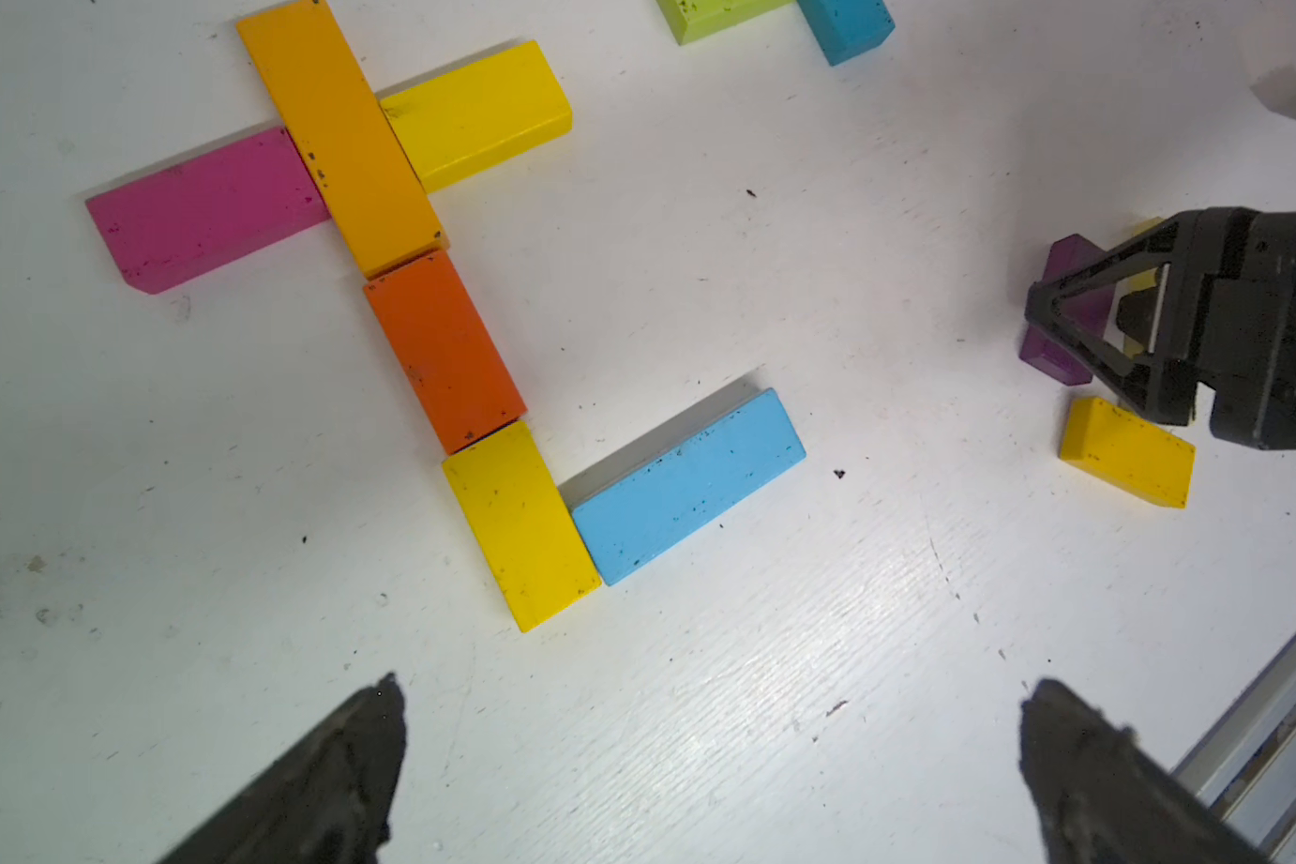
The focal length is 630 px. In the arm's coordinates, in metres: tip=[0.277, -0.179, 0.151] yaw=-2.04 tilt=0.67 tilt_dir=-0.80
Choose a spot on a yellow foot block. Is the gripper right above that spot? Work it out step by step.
Yellow foot block: at (524, 522)
Where the gripper would land: (620, 576)
Error right in the picture ~ -0.032 m
Error up in the picture ~ 0.017 m
Picture right, in the arm's axes = (cos(yaw), sin(yaw)) = (cos(-2.04), sin(-2.04)) = (-0.452, -0.892)
Picture up, in the arm's axes = (-sin(yaw), cos(yaw)) = (0.892, -0.452)
Move = error right * picture right + error up * picture up = -0.032 * (-0.452, -0.892) + 0.017 * (0.892, -0.452) = (0.030, 0.021) m
Target = tip + move = (0.277, -0.179) + (0.030, 0.021) = (0.307, -0.158) m
Distance to move = sqrt(0.030**2 + 0.021**2) = 0.037 m
Lined up (within 0.02 m)? 0.037 >= 0.02, so no
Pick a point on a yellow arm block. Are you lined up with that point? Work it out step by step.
Yellow arm block: at (478, 116)
Where the gripper would land: (620, 576)
Error right in the picture ~ -0.054 m
Error up in the picture ~ 0.151 m
Picture right, in the arm's axes = (cos(yaw), sin(yaw)) = (cos(-2.04), sin(-2.04)) = (-0.452, -0.892)
Picture up, in the arm's axes = (-sin(yaw), cos(yaw)) = (0.892, -0.452)
Move = error right * picture right + error up * picture up = -0.054 * (-0.452, -0.892) + 0.151 * (0.892, -0.452) = (0.159, -0.020) m
Target = tip + move = (0.277, -0.179) + (0.159, -0.020) = (0.436, -0.199) m
Distance to move = sqrt(0.159**2 + (-0.020)**2) = 0.160 m
Lined up (within 0.02 m)? 0.160 >= 0.02, so no
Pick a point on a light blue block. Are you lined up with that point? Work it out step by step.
Light blue block: at (685, 486)
Where the gripper would land: (620, 576)
Error right in the picture ~ 0.023 m
Error up in the picture ~ 0.028 m
Picture right, in the arm's axes = (cos(yaw), sin(yaw)) = (cos(-2.04), sin(-2.04)) = (-0.452, -0.892)
Picture up, in the arm's axes = (-sin(yaw), cos(yaw)) = (0.892, -0.452)
Move = error right * picture right + error up * picture up = 0.023 * (-0.452, -0.892) + 0.028 * (0.892, -0.452) = (0.015, -0.033) m
Target = tip + move = (0.277, -0.179) + (0.015, -0.033) = (0.292, -0.212) m
Distance to move = sqrt(0.015**2 + (-0.033)**2) = 0.036 m
Lined up (within 0.02 m)? 0.036 >= 0.02, so no
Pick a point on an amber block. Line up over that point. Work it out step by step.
Amber block: at (338, 133)
Where the gripper would land: (620, 576)
Error right in the picture ~ -0.098 m
Error up in the picture ~ 0.140 m
Picture right, in the arm's axes = (cos(yaw), sin(yaw)) = (cos(-2.04), sin(-2.04)) = (-0.452, -0.892)
Picture up, in the arm's axes = (-sin(yaw), cos(yaw)) = (0.892, -0.452)
Move = error right * picture right + error up * picture up = -0.098 * (-0.452, -0.892) + 0.140 * (0.892, -0.452) = (0.169, 0.024) m
Target = tip + move = (0.277, -0.179) + (0.169, 0.024) = (0.446, -0.155) m
Distance to move = sqrt(0.169**2 + 0.024**2) = 0.171 m
Lined up already (within 0.02 m)? 0.171 >= 0.02, so no
